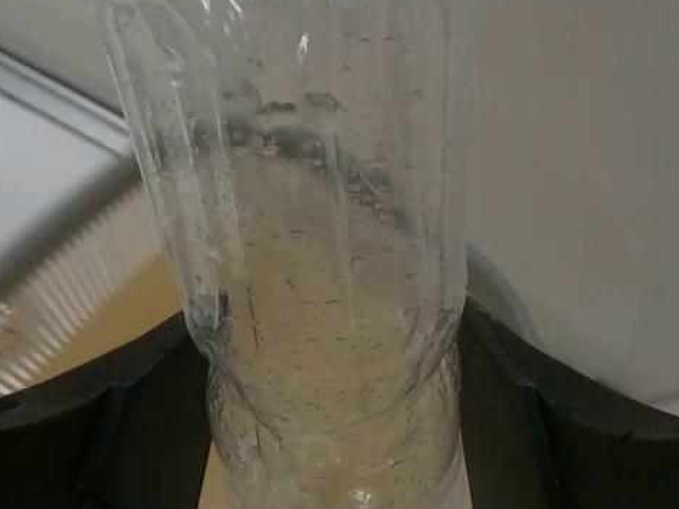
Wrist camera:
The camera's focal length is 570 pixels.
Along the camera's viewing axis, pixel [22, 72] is 61.7 cm out.
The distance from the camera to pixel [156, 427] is 10.0 cm.
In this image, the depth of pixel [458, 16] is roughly 34.3 cm.
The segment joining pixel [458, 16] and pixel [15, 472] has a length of 34.7 cm.
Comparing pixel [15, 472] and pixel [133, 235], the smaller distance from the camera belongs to pixel [15, 472].
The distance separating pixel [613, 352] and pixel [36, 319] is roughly 54.7 cm.
